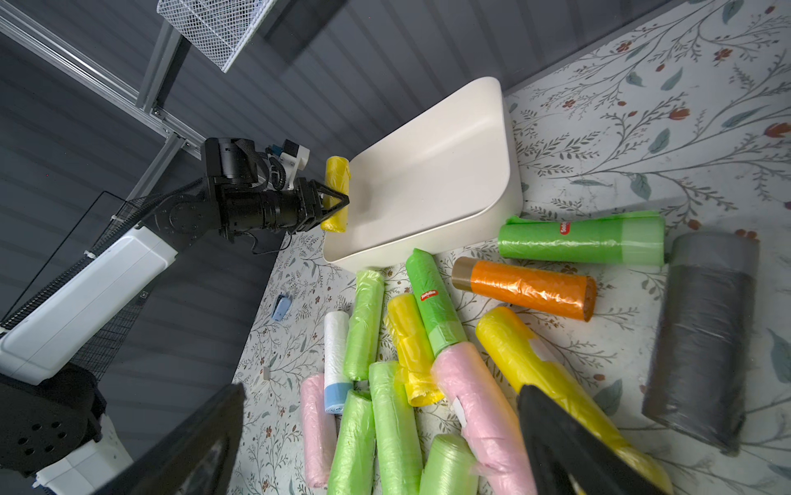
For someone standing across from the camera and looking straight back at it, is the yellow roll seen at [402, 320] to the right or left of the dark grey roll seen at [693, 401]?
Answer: right
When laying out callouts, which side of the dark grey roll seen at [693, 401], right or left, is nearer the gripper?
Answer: left
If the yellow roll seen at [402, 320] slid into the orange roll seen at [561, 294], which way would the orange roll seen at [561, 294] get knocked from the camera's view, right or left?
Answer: right
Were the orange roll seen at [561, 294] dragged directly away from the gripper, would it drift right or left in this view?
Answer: right
